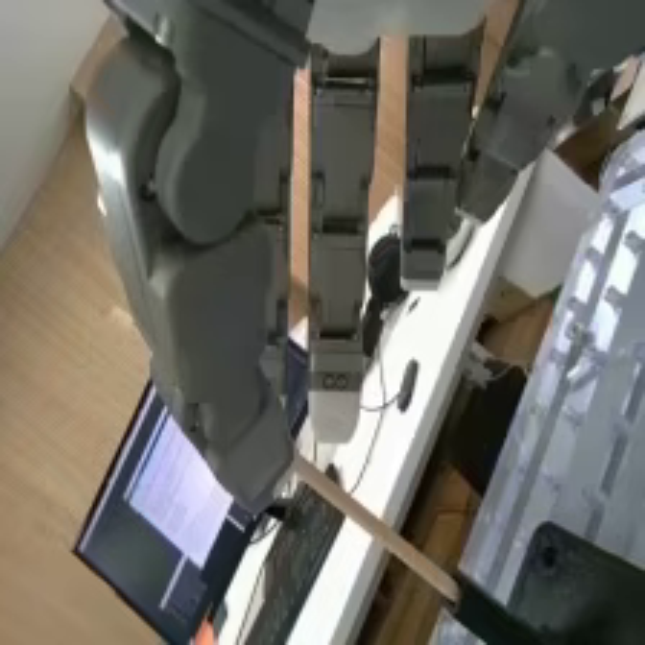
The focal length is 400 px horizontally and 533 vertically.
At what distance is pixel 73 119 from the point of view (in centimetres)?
238.8

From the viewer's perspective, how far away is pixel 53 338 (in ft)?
7.67

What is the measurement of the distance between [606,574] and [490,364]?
0.86m

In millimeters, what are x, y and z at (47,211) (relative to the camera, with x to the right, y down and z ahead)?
(-1710, -505, 2396)

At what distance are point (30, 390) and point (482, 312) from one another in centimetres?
264.5

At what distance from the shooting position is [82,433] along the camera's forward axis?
7.564ft

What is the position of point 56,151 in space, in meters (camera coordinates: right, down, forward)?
(-1.648, -0.780, 2.382)

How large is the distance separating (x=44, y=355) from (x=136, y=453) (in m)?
1.95

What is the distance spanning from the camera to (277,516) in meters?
0.88

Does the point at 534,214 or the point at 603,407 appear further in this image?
the point at 534,214

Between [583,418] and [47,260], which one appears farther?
[47,260]

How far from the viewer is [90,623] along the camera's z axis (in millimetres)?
2227

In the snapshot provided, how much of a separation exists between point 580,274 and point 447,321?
337 mm

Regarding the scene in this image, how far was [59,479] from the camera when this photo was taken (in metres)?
2.27

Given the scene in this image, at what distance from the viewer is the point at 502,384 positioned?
0.84 meters

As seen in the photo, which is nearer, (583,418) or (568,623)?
(568,623)

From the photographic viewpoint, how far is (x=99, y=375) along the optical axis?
92.54 inches

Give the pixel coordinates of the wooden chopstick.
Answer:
(378, 531)
